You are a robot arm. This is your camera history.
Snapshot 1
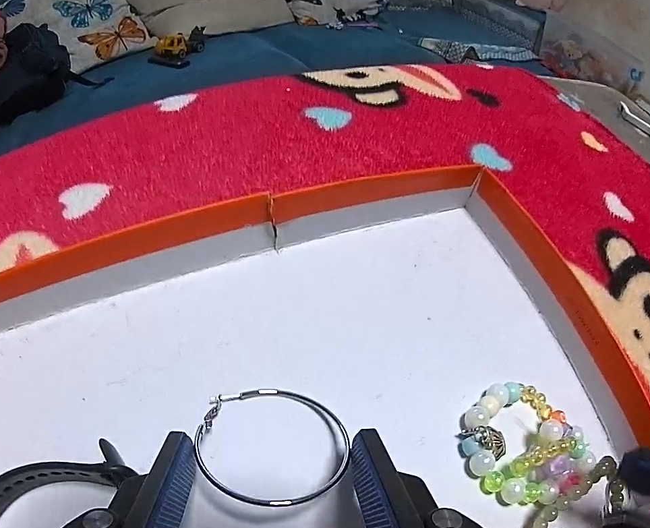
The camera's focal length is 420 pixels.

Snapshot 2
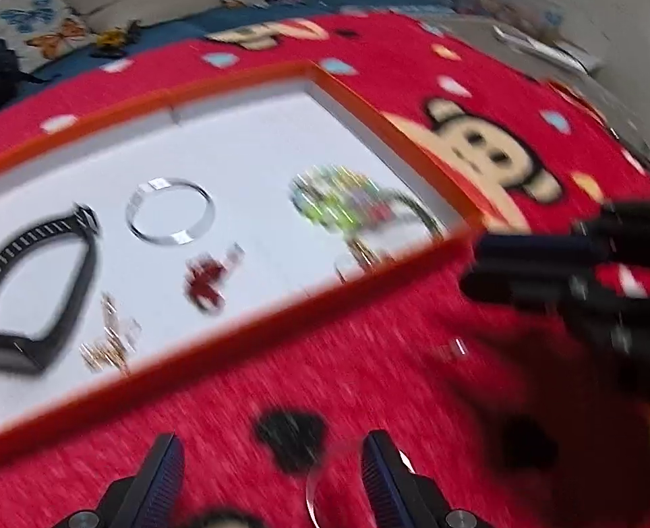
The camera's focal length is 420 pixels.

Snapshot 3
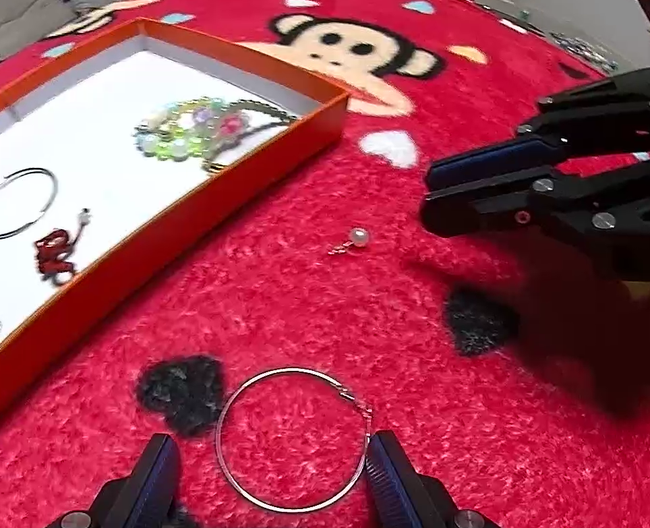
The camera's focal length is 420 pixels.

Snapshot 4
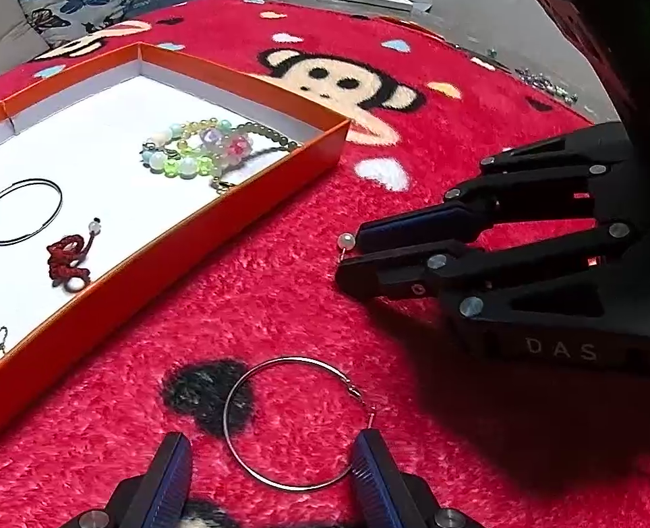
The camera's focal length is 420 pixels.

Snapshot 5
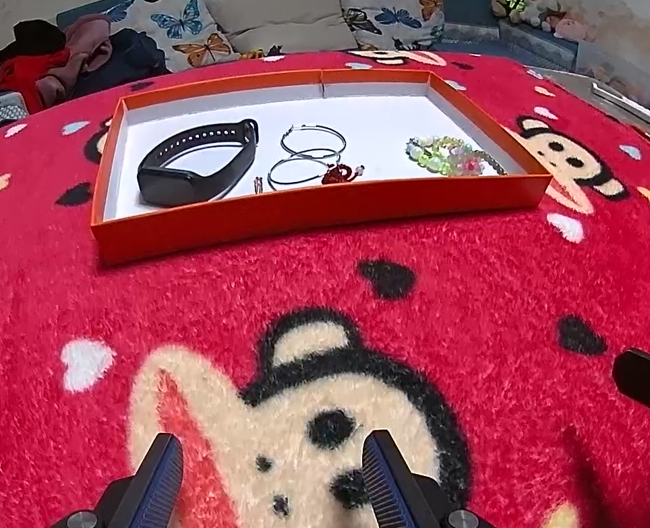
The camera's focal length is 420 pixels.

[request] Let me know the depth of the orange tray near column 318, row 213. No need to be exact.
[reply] 0.23 m
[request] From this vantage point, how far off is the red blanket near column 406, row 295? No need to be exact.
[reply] 0.21 m
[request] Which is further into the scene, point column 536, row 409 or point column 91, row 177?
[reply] Point column 91, row 177
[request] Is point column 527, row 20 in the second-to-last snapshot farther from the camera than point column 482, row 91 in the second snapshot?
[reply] Yes
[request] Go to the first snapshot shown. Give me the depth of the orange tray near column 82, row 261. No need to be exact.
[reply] 0.14 m
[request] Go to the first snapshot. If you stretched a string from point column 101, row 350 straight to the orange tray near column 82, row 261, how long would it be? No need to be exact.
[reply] 0.04 m
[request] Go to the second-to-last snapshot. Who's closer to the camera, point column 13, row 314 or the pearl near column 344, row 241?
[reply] Point column 13, row 314
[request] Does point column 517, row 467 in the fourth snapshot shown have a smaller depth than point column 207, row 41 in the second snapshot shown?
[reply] Yes
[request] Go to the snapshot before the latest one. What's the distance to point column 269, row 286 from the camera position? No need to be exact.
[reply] 0.17 m
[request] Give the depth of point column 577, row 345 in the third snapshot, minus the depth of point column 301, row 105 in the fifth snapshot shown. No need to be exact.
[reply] -0.21 m
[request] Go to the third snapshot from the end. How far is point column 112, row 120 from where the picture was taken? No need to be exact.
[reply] 0.21 m
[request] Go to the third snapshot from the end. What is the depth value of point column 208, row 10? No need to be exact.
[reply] 0.33 m
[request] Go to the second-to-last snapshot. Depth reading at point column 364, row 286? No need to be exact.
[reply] 0.17 m
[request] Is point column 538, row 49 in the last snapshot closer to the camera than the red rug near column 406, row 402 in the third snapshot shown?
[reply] No
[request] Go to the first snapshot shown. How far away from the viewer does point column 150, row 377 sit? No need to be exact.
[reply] 0.14 m
